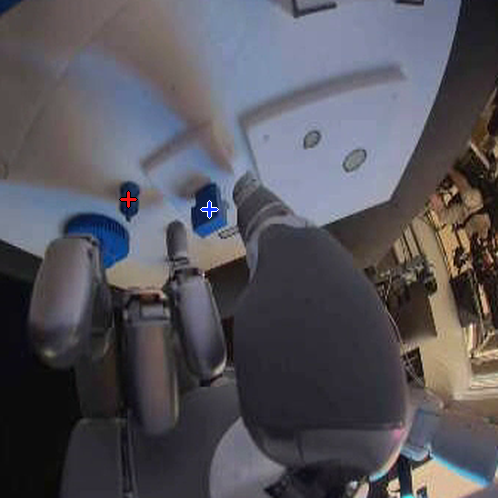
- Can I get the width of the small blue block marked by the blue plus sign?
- About 24 millimeters.
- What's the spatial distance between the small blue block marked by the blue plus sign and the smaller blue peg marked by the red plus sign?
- It's about 57 millimeters.
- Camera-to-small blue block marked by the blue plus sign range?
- I'd estimate 130 millimeters.
